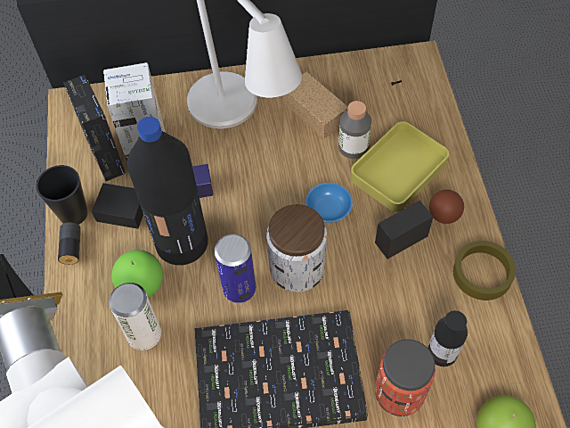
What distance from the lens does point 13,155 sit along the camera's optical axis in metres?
2.340

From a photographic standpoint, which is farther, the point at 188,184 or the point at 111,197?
the point at 111,197

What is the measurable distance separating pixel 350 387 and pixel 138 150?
45.0cm

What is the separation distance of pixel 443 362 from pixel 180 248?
43.6cm

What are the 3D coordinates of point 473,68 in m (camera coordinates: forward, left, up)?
(2.480, -0.615, 0.475)

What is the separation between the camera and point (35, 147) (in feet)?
7.724

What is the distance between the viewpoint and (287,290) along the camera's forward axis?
1.200 m

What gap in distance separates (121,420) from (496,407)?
21.87 inches

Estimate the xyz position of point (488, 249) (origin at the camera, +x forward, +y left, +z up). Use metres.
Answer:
(1.221, -0.327, -0.057)

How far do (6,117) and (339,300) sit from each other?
1624 mm

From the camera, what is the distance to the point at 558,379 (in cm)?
193.5

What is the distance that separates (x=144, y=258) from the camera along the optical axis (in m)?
1.166

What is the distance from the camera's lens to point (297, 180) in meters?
1.315

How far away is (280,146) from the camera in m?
1.354

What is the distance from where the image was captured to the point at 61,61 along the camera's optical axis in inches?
57.49

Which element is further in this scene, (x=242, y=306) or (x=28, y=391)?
(x=242, y=306)

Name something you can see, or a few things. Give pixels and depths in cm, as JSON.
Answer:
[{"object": "box", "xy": [315, 105], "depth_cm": 134.7}, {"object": "jar", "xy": [404, 377], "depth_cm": 100.1}]

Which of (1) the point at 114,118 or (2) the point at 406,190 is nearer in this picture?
(1) the point at 114,118
